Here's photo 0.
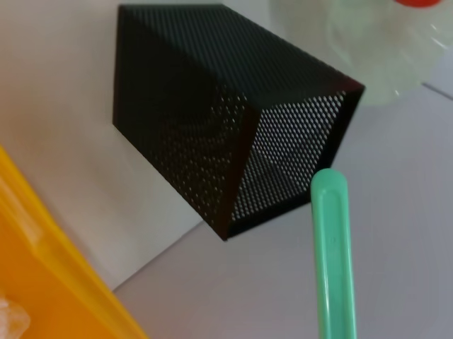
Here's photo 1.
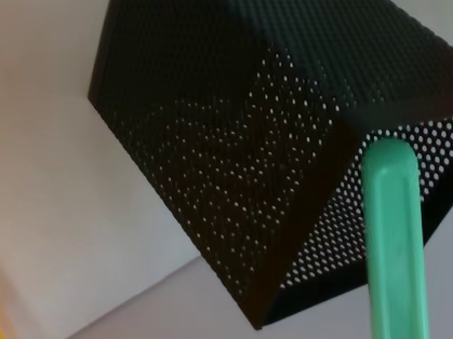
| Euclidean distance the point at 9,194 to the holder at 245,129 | 120 mm |
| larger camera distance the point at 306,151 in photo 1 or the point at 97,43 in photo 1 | the point at 97,43 in photo 1 |
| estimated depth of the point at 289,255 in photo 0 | 353 mm |
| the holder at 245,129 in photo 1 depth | 172 mm |
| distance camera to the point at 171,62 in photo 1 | 194 mm |
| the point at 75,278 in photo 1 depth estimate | 314 mm |
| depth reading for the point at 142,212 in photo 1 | 309 mm |
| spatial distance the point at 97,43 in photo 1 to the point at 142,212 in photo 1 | 105 mm |
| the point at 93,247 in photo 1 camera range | 305 mm |
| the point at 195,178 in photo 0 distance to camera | 206 mm |
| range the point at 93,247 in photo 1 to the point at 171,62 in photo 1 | 138 mm |
